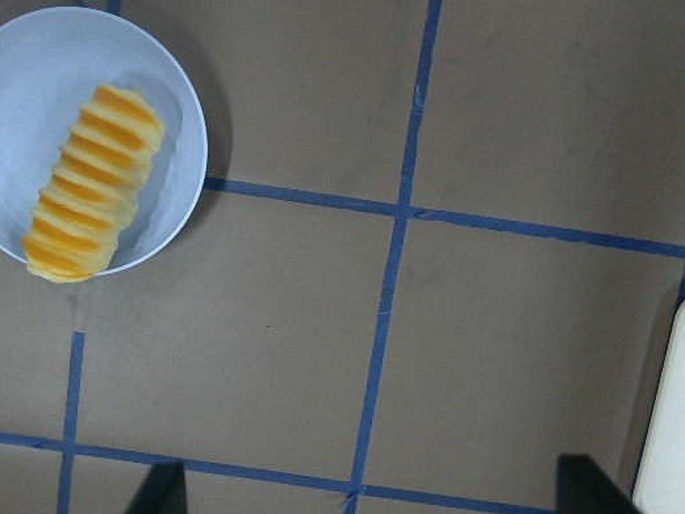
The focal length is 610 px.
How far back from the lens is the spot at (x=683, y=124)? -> About 19.1 inches.
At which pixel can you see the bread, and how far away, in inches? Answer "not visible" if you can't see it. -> (x=95, y=184), 17.0 inches
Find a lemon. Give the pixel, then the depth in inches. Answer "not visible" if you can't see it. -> not visible
